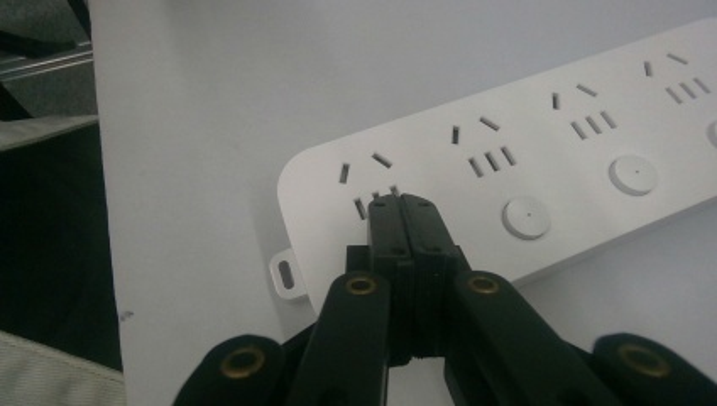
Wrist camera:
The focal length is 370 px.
A gripper closing on the round switch button @ 526,217 needs an opening of about 1.5 cm.
